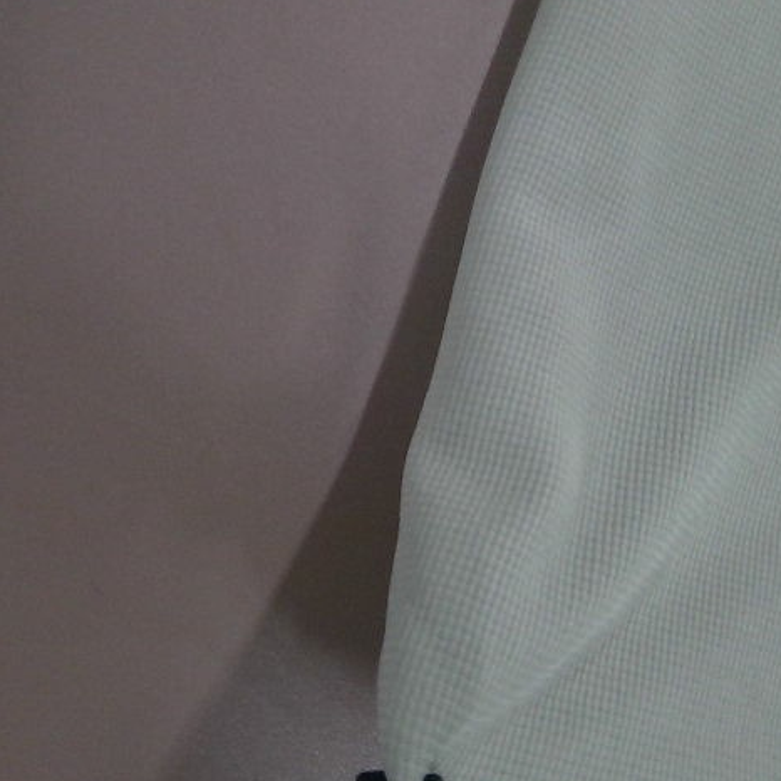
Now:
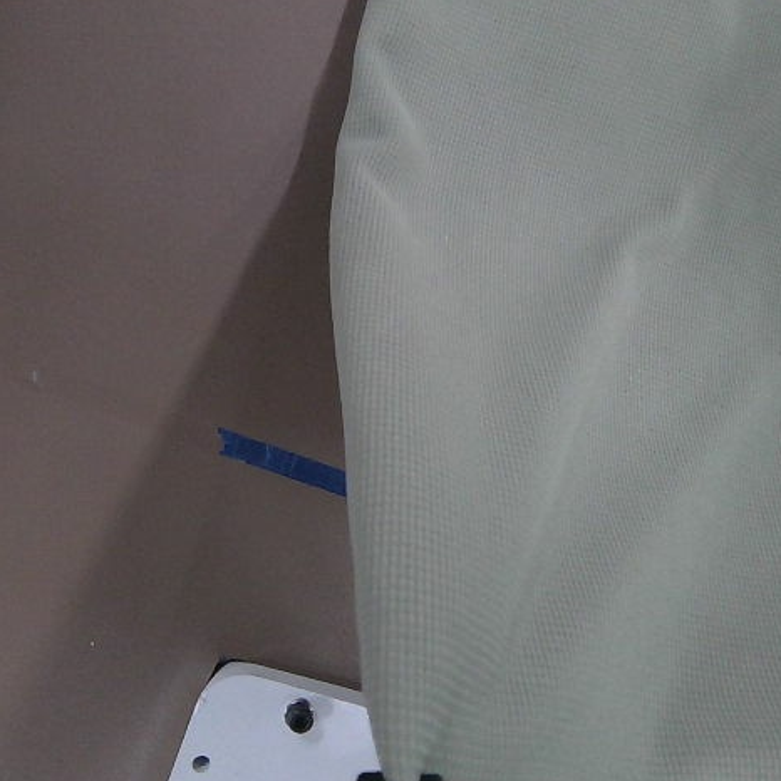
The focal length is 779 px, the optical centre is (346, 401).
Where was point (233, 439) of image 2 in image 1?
out of view
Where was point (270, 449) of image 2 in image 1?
out of view
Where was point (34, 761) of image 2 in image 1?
out of view
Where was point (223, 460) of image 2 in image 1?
out of view
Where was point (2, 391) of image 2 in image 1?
out of view
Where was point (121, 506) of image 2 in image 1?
out of view
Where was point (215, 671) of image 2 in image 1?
out of view
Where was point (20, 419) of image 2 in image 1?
out of view
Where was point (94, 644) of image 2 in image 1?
out of view
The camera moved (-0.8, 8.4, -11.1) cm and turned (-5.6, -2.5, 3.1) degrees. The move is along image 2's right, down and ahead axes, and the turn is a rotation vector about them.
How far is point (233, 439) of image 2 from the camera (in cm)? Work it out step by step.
In image 1: out of view, so can't triangulate
Depth by eye ≈ 30.6 cm
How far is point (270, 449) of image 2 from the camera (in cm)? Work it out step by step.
In image 1: out of view, so can't triangulate
Depth by eye ≈ 30.8 cm
